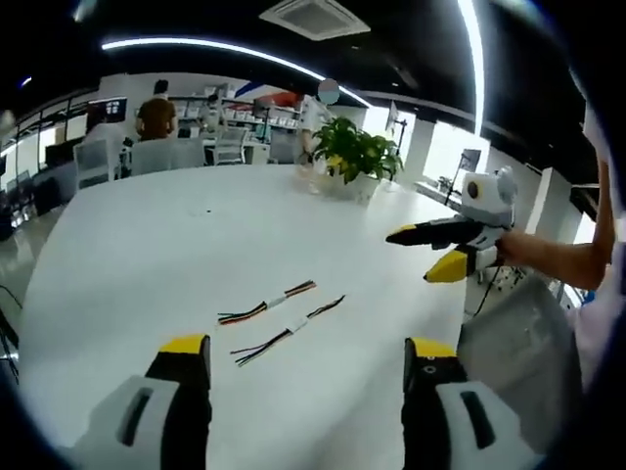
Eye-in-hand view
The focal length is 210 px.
1. Where along the depth axis is the white worktop at (x=148, y=255), counting from the camera?
The distance from the camera to the white worktop at (x=148, y=255) is 0.285 metres.
2. Please report the distance between the lens and the potted plant at (x=357, y=157).
From where the picture was taken, the potted plant at (x=357, y=157) is about 0.743 metres away.
3. Quick check: how far is the potted plant at (x=357, y=157) from point (x=449, y=164)?
Measured in 3D, the distance from the potted plant at (x=357, y=157) to point (x=449, y=164) is 4.862 metres.
4. Is point (x=365, y=340) nearer the camera than point (x=254, y=158), or is it the reverse?
Between point (x=254, y=158) and point (x=365, y=340), the nearer to the camera turns out to be point (x=365, y=340).
5. Find the depth of point (x=329, y=71).
The scene depth at point (x=329, y=71) is 4.003 metres.
6. Length of the straight line joining point (x=319, y=285) and the white worktop at (x=148, y=255)?
The straight-line distance between point (x=319, y=285) and the white worktop at (x=148, y=255) is 0.315 metres.
